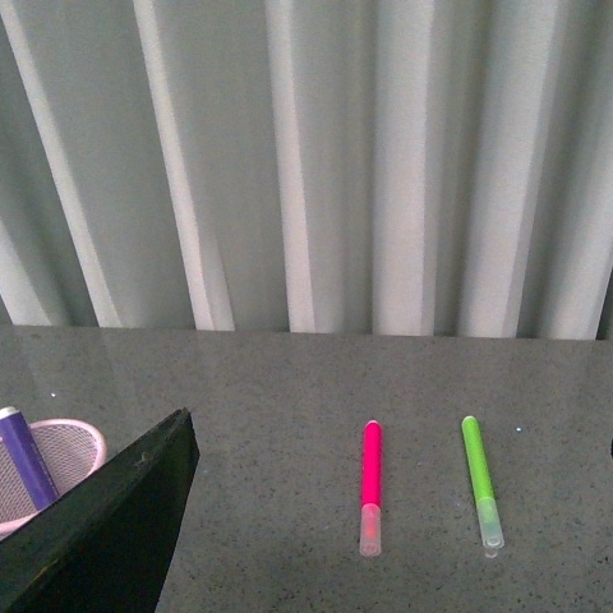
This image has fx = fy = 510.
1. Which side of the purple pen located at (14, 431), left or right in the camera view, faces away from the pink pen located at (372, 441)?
left
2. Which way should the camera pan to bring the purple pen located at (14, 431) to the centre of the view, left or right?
left
